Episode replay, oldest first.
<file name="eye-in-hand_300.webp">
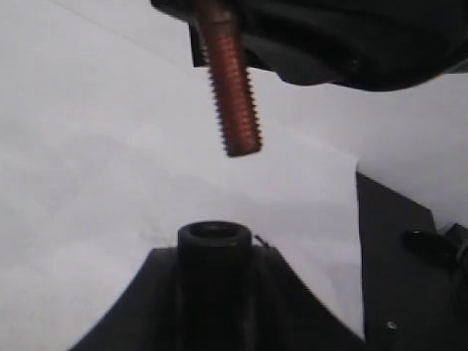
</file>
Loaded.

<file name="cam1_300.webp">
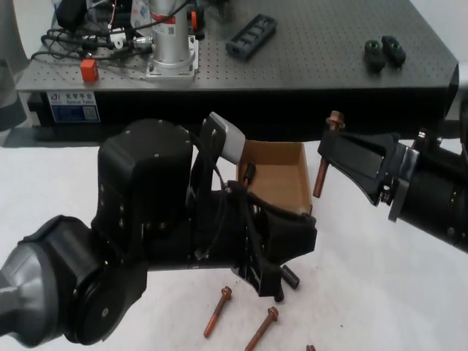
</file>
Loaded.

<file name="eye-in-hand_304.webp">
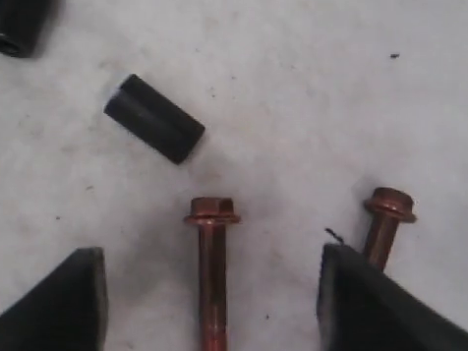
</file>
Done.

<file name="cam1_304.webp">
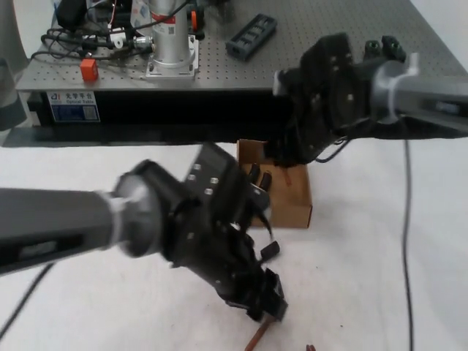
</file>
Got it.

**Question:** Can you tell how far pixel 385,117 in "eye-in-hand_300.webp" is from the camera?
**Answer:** About 66.6 centimeters from the camera.

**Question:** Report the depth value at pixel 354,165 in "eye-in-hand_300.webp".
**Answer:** 70.9 centimeters or so.

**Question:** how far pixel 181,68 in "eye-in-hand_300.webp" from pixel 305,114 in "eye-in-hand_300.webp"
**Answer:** It's about 18.6 centimeters.

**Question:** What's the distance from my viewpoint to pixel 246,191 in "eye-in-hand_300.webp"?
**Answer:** Somewhere near 53.9 centimeters.

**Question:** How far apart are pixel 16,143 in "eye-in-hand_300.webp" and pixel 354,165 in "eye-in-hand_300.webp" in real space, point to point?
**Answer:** Around 46.1 centimeters.

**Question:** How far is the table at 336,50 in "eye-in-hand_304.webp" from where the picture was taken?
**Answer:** It's roughly 18.7 centimeters from the lens.

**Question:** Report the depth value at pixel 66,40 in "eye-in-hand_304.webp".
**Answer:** Looks like 15.8 centimeters.

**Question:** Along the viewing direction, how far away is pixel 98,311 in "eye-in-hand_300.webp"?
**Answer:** Approximately 35.6 centimeters.

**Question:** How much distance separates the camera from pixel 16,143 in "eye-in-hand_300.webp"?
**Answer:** That's 43.5 centimeters.

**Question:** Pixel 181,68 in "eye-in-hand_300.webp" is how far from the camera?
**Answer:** Roughly 65.0 centimeters.

